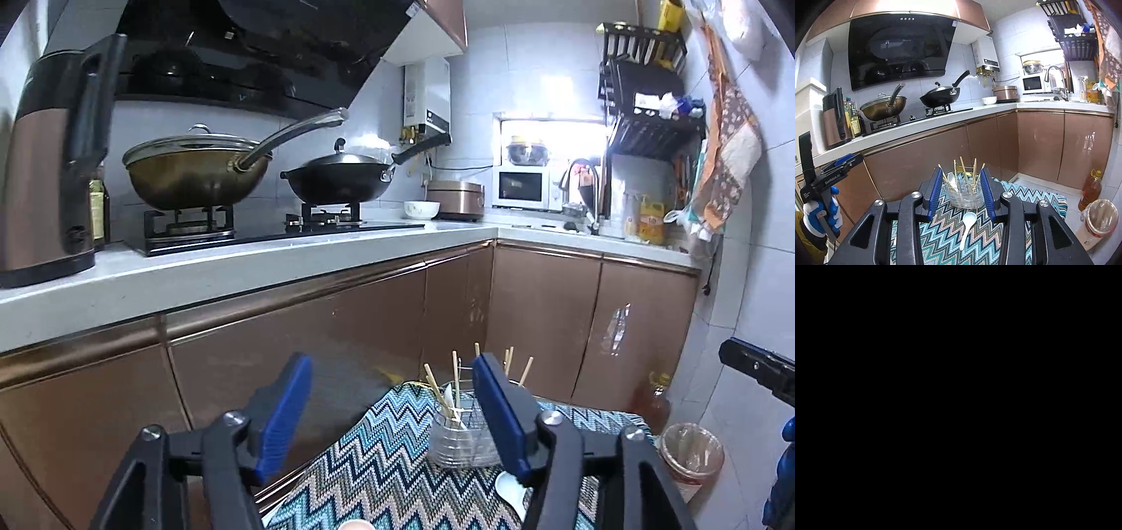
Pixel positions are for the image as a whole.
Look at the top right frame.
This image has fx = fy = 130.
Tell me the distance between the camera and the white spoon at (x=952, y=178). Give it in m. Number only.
0.472
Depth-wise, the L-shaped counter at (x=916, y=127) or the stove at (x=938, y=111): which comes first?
L-shaped counter
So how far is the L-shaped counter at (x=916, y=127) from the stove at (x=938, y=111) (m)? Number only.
0.418
